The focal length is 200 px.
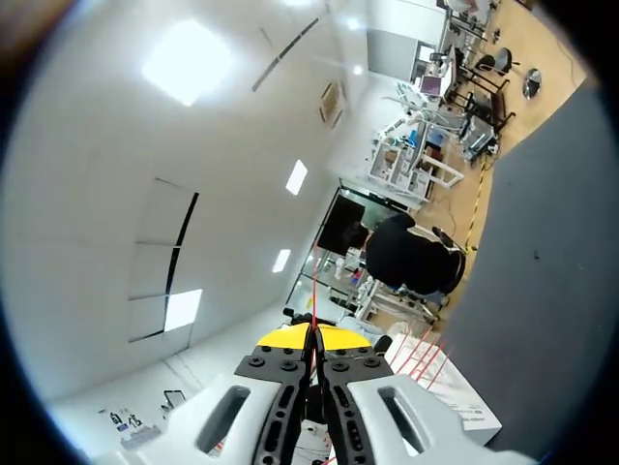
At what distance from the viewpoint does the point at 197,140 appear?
4.874 feet

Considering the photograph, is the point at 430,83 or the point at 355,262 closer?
the point at 430,83

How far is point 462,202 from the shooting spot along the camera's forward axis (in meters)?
2.032

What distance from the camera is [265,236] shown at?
3657mm

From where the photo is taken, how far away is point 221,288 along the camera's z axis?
2933 mm

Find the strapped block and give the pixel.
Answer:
(462, 412)

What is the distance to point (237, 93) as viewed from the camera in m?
1.568

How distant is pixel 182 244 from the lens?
6.081 ft

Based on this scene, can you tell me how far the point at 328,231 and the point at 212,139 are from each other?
5.125ft

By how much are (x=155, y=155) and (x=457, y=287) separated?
283.8 centimetres

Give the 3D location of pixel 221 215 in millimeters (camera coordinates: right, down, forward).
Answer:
(-1143, -260, 2304)

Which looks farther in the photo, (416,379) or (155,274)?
(155,274)

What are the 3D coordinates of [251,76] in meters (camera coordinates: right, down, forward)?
(-0.656, -1.684, 1.573)

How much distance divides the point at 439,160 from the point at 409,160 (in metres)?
0.715

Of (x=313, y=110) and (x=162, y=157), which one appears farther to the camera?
(x=313, y=110)

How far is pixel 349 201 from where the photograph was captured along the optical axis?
2.196 meters

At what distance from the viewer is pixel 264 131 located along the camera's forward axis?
228.4cm

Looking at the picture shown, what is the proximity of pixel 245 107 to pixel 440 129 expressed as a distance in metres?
3.190
